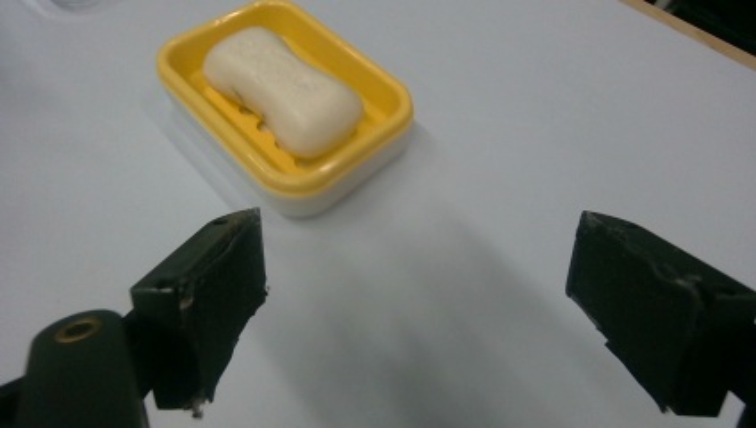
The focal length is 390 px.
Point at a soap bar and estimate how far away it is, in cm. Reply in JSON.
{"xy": [307, 106], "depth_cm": 19.1}
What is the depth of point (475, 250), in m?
0.204
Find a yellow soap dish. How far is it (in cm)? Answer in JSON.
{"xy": [300, 184], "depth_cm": 17.4}
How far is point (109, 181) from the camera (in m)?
0.209
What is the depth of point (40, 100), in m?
0.232
